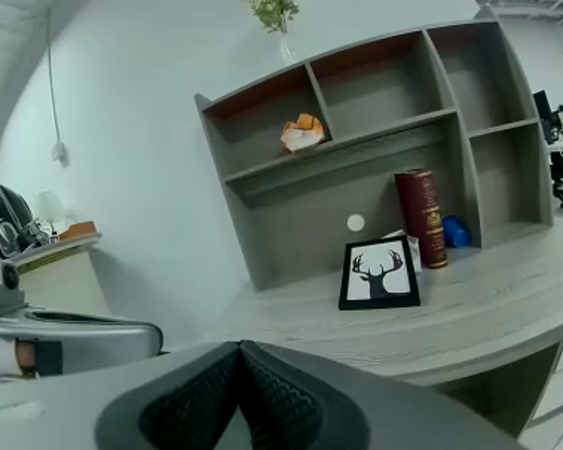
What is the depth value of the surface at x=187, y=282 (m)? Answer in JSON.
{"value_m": 0.842}
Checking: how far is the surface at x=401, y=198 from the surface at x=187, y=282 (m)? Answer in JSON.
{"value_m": 0.811}
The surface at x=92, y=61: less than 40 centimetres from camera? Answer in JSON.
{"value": false}
